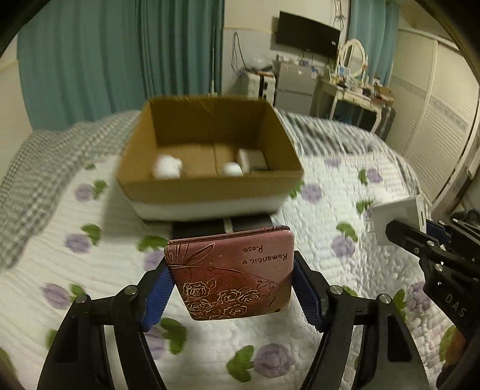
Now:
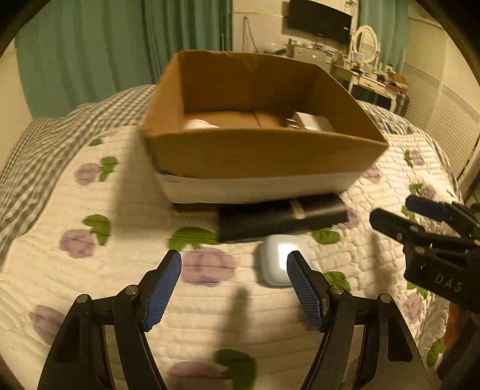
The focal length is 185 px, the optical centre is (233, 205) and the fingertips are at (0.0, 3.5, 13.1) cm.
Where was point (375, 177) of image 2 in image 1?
[315, 197]
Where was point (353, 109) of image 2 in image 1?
[285, 145]
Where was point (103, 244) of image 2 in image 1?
[95, 244]
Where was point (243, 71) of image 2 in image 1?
[202, 113]
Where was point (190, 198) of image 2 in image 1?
[154, 216]
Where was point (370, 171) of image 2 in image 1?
[310, 192]
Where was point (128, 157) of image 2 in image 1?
[114, 182]
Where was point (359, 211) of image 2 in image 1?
[290, 228]
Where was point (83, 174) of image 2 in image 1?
[80, 192]
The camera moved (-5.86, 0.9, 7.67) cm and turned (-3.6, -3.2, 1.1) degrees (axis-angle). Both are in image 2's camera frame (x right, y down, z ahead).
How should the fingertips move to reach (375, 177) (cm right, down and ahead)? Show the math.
In image 1: (315, 197)
Lens distortion: too large to triangulate
Depth ≈ 22.5 cm
Right of the camera ≈ 22.3 cm
Down from the camera ≈ -4.5 cm
Offset = (right, down, depth) - fingertips = (22.3, -4.5, 22.5) - (0.0, 3.5, 13.1) = (22.3, -8.0, 9.4) cm
Between the fingers? no
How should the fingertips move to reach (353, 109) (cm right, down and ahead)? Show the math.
In image 1: (285, 145)
Lens distortion: too large to triangulate
Depth ≈ 16.6 cm
Right of the camera ≈ 14.6 cm
Down from the camera ≈ -11.6 cm
Offset = (right, down, depth) - fingertips = (14.6, -11.6, 16.6) - (0.0, 3.5, 13.1) = (14.6, -15.1, 3.5) cm
Between the fingers? no
